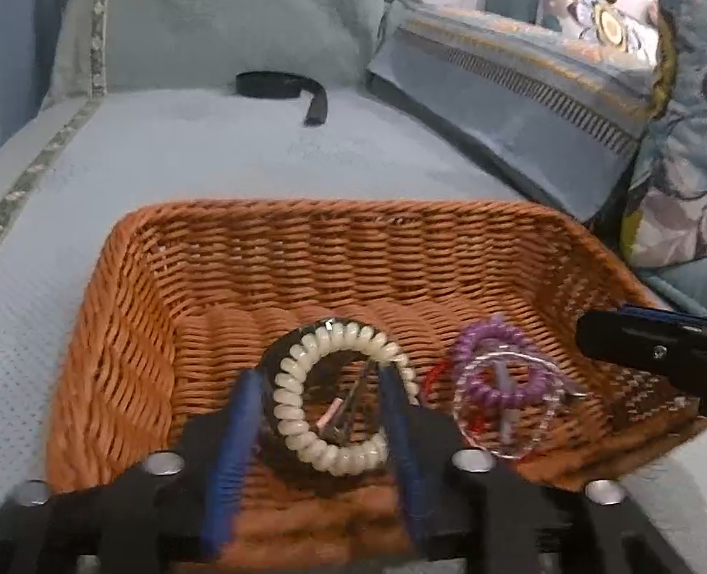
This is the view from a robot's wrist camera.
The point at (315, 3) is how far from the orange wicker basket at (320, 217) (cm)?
86.9 cm
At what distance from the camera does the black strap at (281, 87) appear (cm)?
82.3 cm
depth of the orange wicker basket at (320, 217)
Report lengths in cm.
25.1 cm
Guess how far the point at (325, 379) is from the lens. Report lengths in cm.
18.0 cm
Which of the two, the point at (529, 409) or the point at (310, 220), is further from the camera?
the point at (310, 220)
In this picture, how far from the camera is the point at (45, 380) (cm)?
19.4 cm
